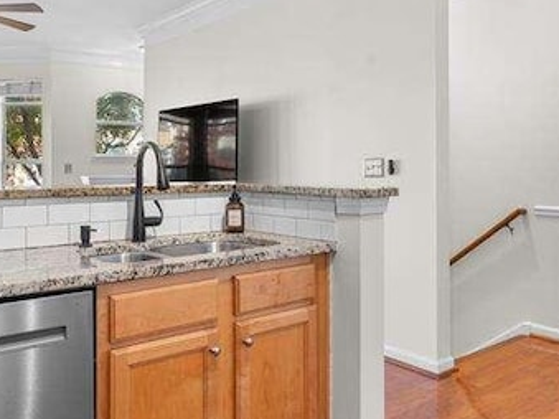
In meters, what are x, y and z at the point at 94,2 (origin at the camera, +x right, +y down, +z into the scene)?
(-1.87, -2.11, 5.64)

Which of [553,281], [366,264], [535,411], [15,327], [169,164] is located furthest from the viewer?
[169,164]

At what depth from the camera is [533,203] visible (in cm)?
398

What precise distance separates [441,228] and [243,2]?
2.85 meters

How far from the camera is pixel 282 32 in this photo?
4474 millimetres

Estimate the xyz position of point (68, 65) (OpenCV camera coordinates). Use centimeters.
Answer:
(-297, -204, 789)

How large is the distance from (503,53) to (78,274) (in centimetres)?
356

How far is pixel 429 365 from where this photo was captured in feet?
11.1

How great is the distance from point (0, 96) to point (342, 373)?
24.2ft

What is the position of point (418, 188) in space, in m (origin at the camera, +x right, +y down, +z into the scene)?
(0.85, -0.13, 3.41)

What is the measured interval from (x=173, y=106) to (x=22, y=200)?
14.1ft

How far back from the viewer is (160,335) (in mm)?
1802

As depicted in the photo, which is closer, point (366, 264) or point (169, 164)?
point (366, 264)

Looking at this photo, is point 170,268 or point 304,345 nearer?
point 170,268

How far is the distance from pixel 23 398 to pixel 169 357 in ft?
1.38

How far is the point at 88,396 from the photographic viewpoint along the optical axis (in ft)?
5.51

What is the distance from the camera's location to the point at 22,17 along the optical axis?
246 inches

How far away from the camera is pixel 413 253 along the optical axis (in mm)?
3474

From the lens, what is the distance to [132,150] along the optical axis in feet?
28.1

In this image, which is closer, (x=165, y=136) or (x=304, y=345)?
(x=304, y=345)

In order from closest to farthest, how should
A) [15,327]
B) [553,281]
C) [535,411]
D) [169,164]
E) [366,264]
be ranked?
[15,327] → [366,264] → [535,411] → [553,281] → [169,164]

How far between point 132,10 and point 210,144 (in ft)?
6.33

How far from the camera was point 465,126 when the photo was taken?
4.35 m
